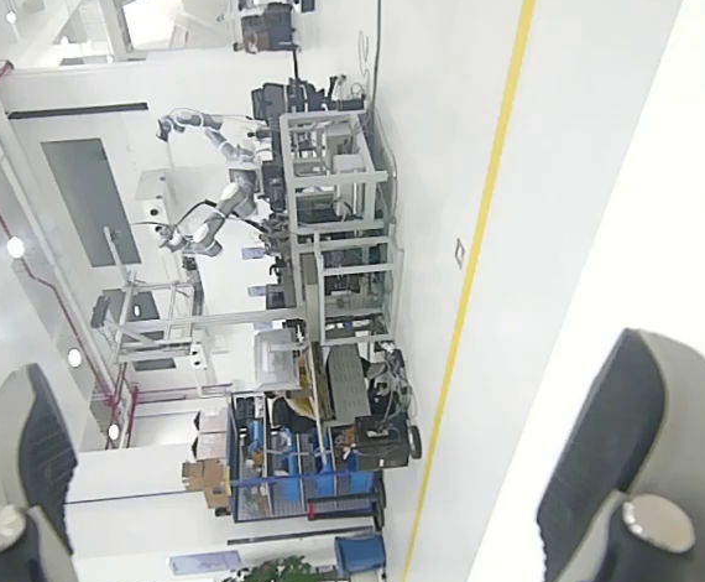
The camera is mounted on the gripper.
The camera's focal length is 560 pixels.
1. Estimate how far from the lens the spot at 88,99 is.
approximately 651 centimeters
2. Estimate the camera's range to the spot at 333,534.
approximately 559 centimeters
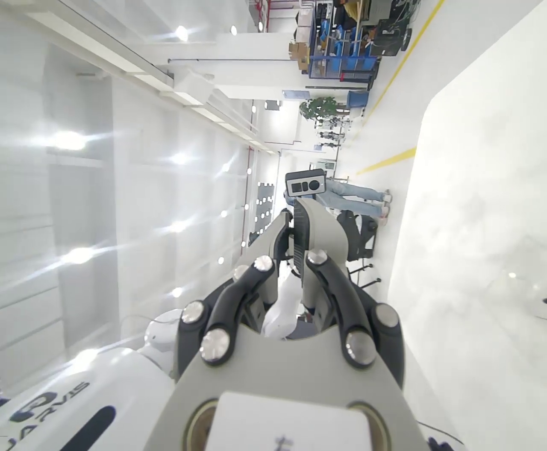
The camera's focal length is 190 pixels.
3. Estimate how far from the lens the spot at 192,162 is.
approximately 566 centimeters
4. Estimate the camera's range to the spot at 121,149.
approximately 414 centimeters
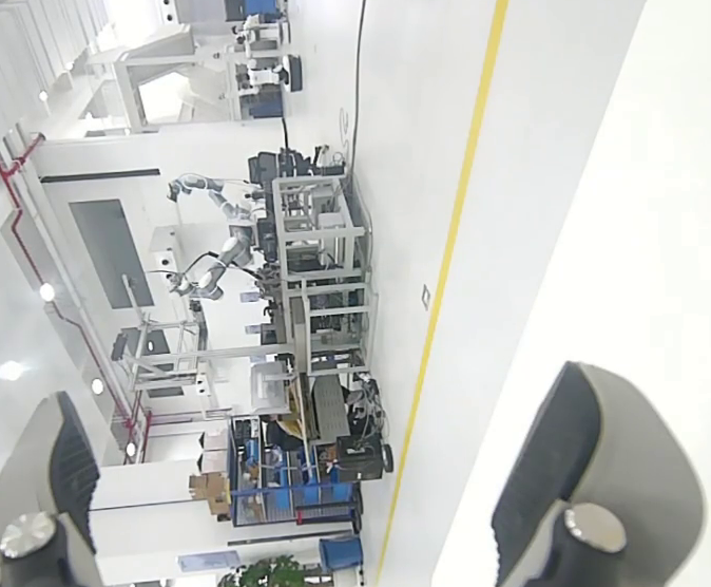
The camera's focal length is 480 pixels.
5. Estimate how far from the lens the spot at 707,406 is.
approximately 27 centimeters
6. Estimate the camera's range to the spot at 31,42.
approximately 542 centimeters
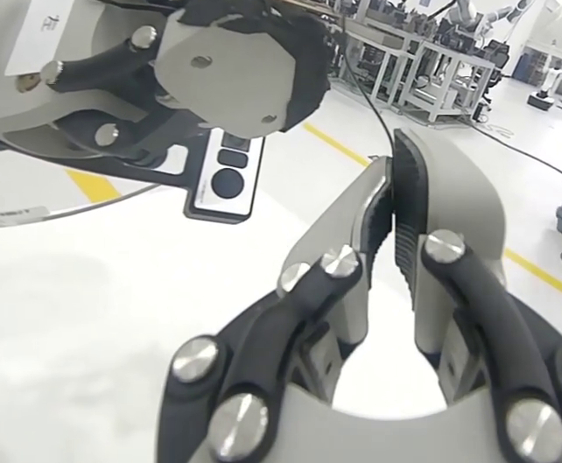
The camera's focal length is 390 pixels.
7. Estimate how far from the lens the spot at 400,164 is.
approximately 11 centimeters
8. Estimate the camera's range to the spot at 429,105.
approximately 359 centimeters
